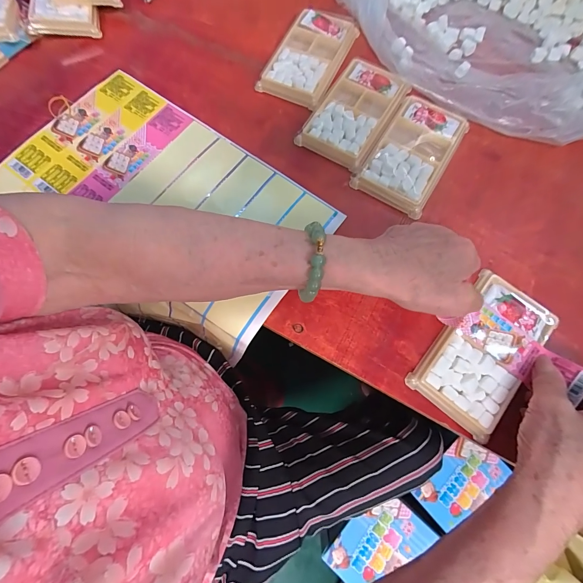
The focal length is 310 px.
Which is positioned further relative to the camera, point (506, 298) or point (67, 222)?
point (506, 298)

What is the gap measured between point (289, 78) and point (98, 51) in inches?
10.17

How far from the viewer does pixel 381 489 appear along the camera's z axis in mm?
433

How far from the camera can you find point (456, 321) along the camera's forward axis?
0.284m

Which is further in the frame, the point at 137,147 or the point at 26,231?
the point at 137,147

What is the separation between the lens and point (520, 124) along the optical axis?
1.118ft

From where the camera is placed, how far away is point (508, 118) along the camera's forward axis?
0.342 m

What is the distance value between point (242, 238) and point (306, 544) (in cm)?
94.3

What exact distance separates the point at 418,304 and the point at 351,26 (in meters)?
0.378

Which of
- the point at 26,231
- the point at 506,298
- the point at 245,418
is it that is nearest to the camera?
the point at 26,231

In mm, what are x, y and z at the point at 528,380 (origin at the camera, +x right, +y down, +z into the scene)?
(202, 76, 265)

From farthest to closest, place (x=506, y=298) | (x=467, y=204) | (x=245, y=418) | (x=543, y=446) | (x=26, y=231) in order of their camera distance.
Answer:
1. (x=245, y=418)
2. (x=467, y=204)
3. (x=506, y=298)
4. (x=543, y=446)
5. (x=26, y=231)

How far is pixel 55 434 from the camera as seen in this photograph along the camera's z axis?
18.2 cm

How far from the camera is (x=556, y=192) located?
0.334 metres

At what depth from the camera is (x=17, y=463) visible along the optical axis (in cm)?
15.9

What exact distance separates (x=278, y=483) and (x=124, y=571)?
0.871 feet

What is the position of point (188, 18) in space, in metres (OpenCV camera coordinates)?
(-0.138, -0.364, 0.415)

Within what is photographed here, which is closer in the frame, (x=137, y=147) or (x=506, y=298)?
(x=506, y=298)

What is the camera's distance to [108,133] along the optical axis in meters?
0.355

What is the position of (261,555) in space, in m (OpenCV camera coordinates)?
(-0.037, 0.323, 0.380)

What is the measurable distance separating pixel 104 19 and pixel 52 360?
472 mm

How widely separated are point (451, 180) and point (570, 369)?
0.208m

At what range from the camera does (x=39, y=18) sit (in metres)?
0.375
